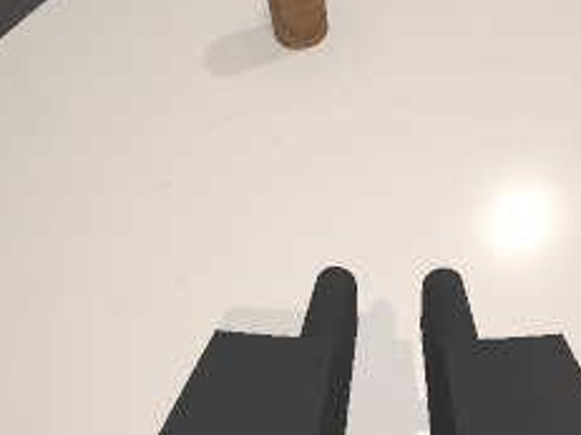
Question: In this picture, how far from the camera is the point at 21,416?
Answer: About 18.4 centimeters.

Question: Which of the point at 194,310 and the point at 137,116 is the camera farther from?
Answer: The point at 137,116.

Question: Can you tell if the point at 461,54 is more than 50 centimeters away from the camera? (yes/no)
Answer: No.

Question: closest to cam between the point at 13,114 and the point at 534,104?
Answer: The point at 534,104.

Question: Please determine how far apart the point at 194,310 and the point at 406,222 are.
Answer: About 10.0 centimeters.

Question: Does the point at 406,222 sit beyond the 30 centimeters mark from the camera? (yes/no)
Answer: No.

